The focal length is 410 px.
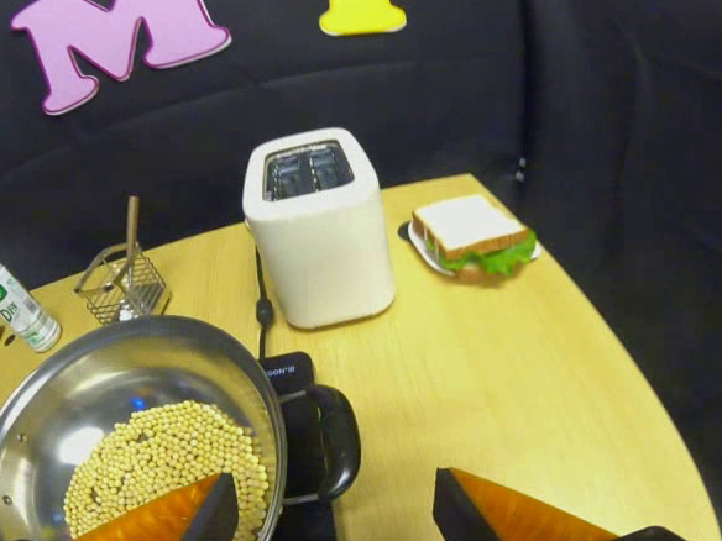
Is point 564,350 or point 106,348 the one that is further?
point 564,350

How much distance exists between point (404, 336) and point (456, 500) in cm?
28.7

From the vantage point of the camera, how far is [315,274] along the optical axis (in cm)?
37.4

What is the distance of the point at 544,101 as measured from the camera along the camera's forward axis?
0.786m

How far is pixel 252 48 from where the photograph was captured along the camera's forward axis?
60.8 centimetres

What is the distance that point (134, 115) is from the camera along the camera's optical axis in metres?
0.610

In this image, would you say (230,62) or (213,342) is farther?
(230,62)

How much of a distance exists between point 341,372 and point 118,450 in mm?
228

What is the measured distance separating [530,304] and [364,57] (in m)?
0.618

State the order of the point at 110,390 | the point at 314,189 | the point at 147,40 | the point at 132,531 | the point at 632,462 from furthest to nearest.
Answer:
the point at 147,40
the point at 314,189
the point at 110,390
the point at 632,462
the point at 132,531

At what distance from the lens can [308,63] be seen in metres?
0.660

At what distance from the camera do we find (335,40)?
64.3cm

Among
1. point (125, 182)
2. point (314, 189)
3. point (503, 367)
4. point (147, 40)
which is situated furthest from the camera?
point (125, 182)

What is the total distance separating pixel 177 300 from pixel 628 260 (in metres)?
0.900

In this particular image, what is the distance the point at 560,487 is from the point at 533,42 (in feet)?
3.160

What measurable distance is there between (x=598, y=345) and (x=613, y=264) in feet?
1.908

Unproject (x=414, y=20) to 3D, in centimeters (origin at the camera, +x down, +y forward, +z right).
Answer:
(-58.6, 65.0, 12.1)

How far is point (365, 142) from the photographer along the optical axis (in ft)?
2.618

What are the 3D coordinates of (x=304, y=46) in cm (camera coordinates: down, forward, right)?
(-49.0, 63.5, -9.5)

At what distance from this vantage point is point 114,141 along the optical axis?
2.052ft

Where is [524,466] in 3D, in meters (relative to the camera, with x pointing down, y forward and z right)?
(0.173, 0.261, 0.136)

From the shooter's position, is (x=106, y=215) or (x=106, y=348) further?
(x=106, y=215)

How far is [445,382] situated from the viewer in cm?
34.2
